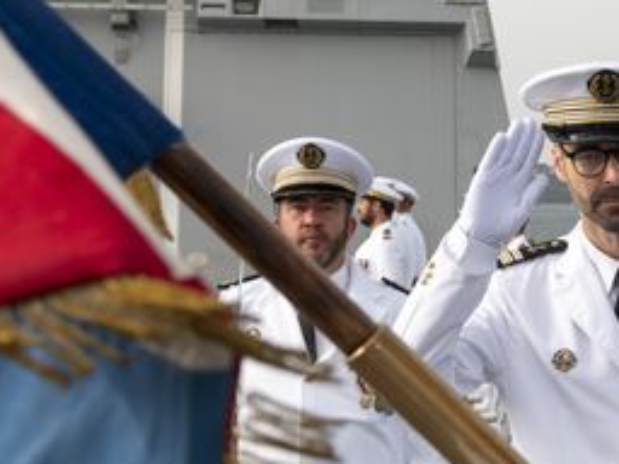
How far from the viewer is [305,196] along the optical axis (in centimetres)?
395

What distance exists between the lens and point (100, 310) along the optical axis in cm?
79

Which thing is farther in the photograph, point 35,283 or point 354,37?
point 354,37

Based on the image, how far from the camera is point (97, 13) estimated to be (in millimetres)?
13218

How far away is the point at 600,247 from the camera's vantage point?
312 centimetres

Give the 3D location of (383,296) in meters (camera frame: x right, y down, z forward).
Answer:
(0.27, 0.23, 3.90)

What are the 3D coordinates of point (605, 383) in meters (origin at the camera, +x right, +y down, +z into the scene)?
(0.83, 0.42, 2.95)

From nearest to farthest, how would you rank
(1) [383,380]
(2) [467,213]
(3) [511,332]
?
(1) [383,380]
(2) [467,213]
(3) [511,332]

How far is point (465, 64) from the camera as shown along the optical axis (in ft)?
41.3

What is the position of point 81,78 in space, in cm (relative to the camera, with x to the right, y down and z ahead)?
(-24, -16, 120)

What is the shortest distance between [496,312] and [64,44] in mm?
2175

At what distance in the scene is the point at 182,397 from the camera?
0.80m

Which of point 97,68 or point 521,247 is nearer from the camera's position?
point 97,68

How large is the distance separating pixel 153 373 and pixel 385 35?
12476mm

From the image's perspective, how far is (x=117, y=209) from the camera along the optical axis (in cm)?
86

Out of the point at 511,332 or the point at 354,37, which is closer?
the point at 511,332

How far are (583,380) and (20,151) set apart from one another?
2.35 meters

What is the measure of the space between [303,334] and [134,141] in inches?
91.5

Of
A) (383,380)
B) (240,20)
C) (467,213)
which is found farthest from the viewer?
(240,20)

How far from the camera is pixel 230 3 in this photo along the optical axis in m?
13.0

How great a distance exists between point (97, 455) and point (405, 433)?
287cm

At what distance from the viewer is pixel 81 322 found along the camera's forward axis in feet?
2.66

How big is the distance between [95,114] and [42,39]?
0.31 ft
